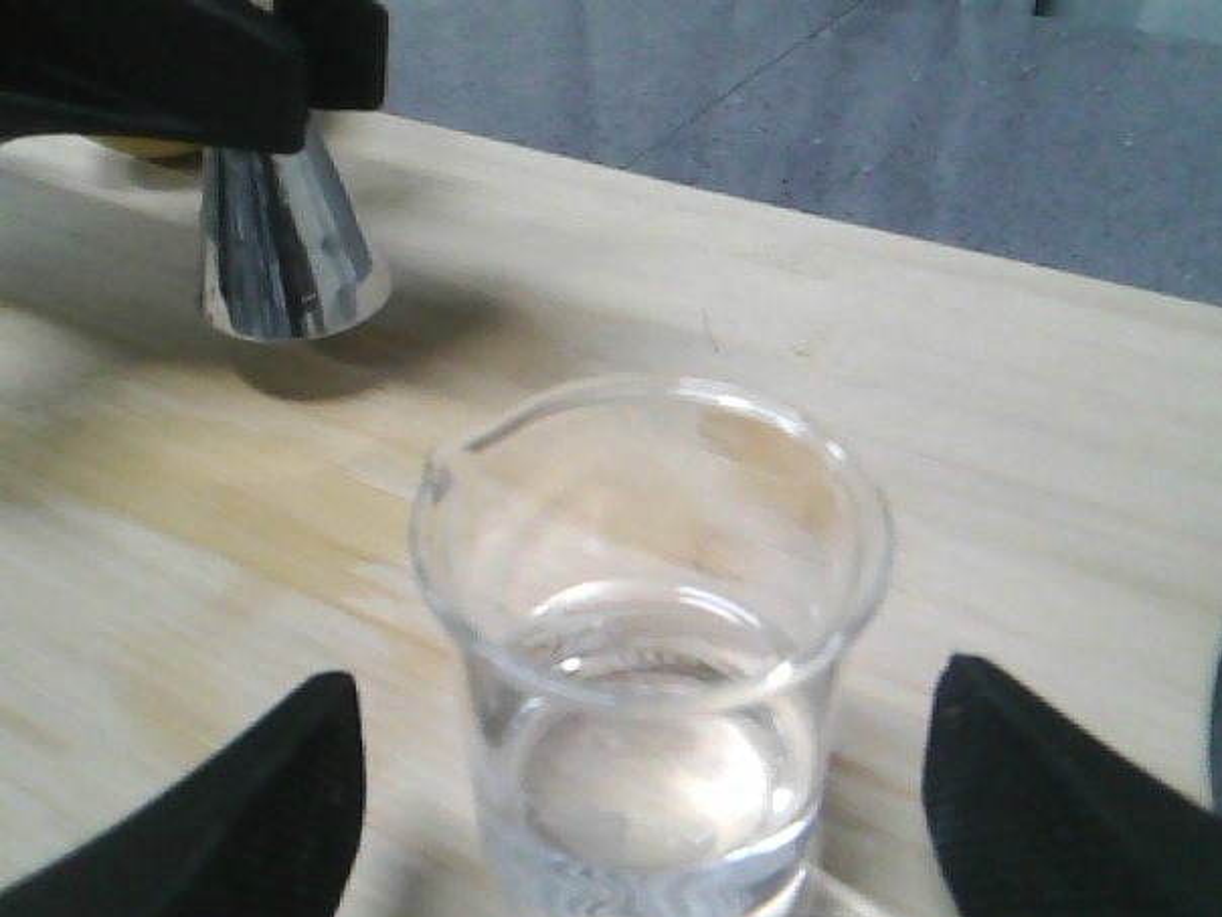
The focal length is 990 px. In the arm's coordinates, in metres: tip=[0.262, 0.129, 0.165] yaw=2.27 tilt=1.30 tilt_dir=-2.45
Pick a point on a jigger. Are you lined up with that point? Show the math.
Jigger: pixel (294, 272)
Where the gripper would land, going straight down: (663, 866)
Error right in the image ≈ -0.072 m
Error up in the image ≈ 0.117 m
Image right, in the arm's axes = (cos(yaw), sin(yaw)) = (cos(2.27), sin(2.27)) = (-0.644, 0.765)
Image up, in the arm's axes = (-sin(yaw), cos(yaw)) = (-0.765, -0.644)
Move = error right × image right + error up × image up = -0.072 × (-0.644, 0.765) + 0.117 × (-0.765, -0.644) = (-0.043, -0.130) m
New position = tip + move = (0.262, 0.129) + (-0.043, -0.130) = (0.219, -0.001) m
Length of the move = √((-0.043)² + (-0.130)²) = 0.137 m
Lined up (within 0.02 m)? 0.137 ≥ 0.02, so no
